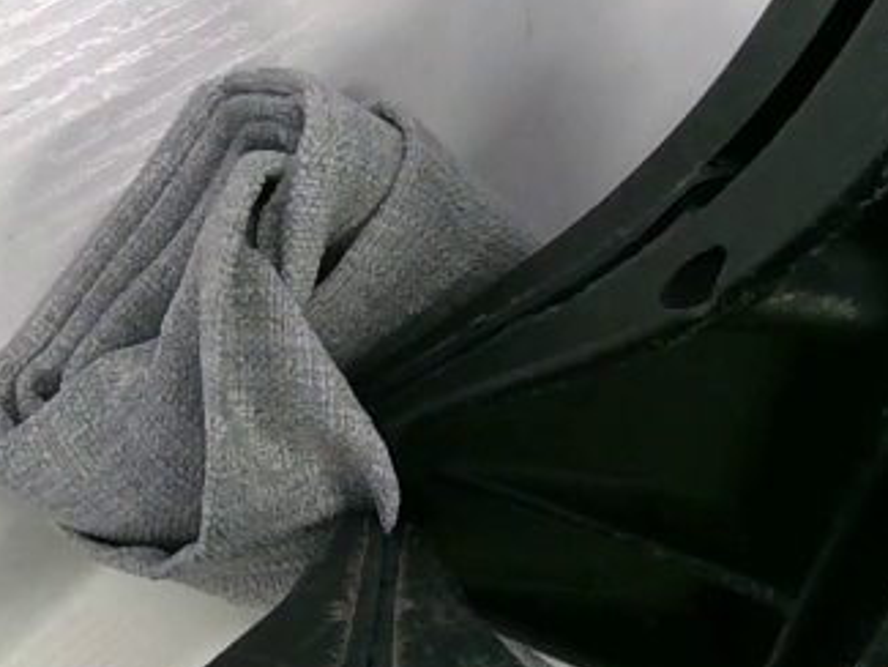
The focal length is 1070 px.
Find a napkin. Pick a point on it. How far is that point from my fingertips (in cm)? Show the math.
Where the fingertips would meet: pixel (389, 533), depth ≈ 14.9 cm
Napkin: pixel (233, 334), depth ≈ 13.5 cm
Ahead = object depth − fingertip depth = 13.5 − 14.9 = -1.4 cm
Right of the fingertips ≈ -1.9 cm
Down from the fingertips ≈ -2.7 cm
Total distance = √(ahead² + right² + down²) = √((-1.4)² + (-1.9)² + (-2.7)²) = 3.6 cm
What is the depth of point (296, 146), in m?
0.147
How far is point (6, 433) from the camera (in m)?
0.142
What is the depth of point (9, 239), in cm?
14.1
